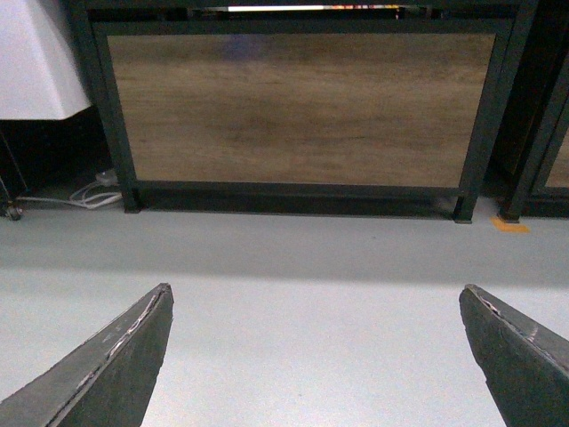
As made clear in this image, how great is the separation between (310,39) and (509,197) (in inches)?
30.03

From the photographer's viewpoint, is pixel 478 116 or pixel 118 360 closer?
pixel 118 360

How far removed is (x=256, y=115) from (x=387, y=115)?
1.150 ft

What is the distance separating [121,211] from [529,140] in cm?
123.9

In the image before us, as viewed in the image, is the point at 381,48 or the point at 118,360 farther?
the point at 381,48

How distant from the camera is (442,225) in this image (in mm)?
1039

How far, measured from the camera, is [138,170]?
1.104 m

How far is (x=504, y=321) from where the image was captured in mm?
82

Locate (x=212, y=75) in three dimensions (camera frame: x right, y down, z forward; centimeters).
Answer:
(-18.8, -37.3, 92.3)

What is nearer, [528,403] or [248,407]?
[528,403]

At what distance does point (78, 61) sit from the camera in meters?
0.990

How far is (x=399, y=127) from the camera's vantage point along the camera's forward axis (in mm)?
951

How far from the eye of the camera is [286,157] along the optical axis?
1027mm

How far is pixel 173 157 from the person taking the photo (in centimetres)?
106.7

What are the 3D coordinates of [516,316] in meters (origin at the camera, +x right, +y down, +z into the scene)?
(0.055, 0.023, 0.083)

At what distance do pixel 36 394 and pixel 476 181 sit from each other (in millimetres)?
1126

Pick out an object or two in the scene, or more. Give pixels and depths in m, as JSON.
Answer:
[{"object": "wood-grain panel", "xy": [298, 107], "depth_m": 0.948}]

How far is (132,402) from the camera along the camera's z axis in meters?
0.079
